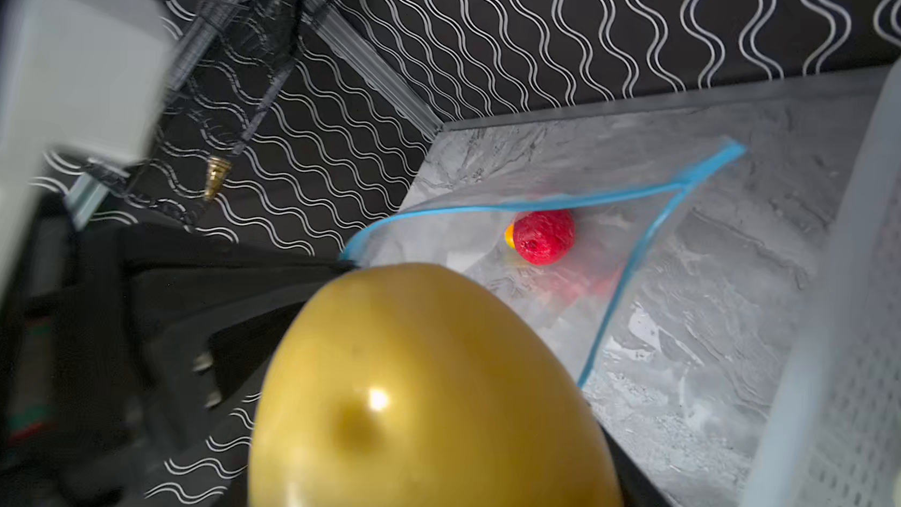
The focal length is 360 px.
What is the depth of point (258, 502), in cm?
6.7
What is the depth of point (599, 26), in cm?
40.3
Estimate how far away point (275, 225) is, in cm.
63.1
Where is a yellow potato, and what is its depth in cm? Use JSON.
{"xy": [430, 417], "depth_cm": 6.5}
